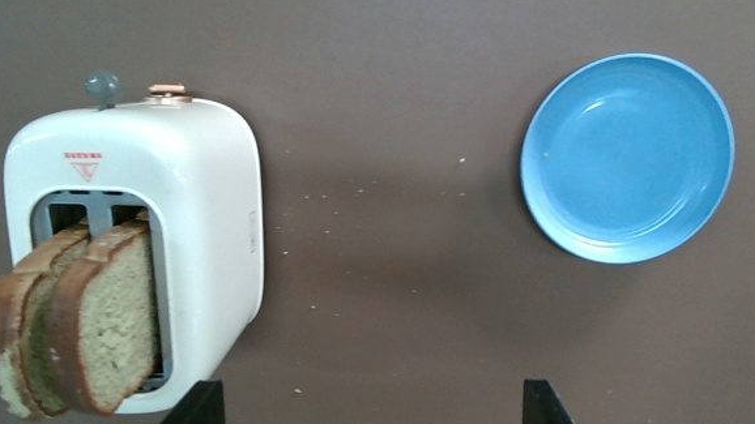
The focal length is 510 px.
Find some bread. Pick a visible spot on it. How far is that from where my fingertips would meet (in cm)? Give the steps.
Where the fingertips would meet: pixel (376, 389), depth ≈ 16.4 cm
Bread: pixel (18, 303), depth ≈ 28.3 cm
Ahead = object depth - fingertip depth = 28.3 - 16.4 = 11.9 cm
Right of the fingertips ≈ -20.9 cm
Down from the fingertips ≈ -0.3 cm
Straight-line distance = sqrt(ahead^2 + right^2 + down^2) = sqrt(11.9^2 + (-20.9)^2 + (-0.3)^2) = 24.1 cm
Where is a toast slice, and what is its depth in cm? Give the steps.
Position in the image: (103, 307)
Edge pixels: (96, 239), (109, 414)
Apparent size = sqrt((109 - 96)^2 + (414 - 239)^2) = 175 px
True size ≈ 11.0 cm
Depth = focal length * true size / apparent size = 510 * 11.0 / 175 = 32.1 cm
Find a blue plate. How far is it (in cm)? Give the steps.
Position in the image: (628, 157)
Edge pixels: (521, 158), (733, 158)
Apparent size = 733 - 521 = 212 px
True size ≈ 19.7 cm
Depth = focal length * true size / apparent size = 510 * 19.7 / 212 = 47.4 cm
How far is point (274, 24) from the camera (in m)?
0.462
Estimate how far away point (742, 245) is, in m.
0.514
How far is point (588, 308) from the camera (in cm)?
52.7
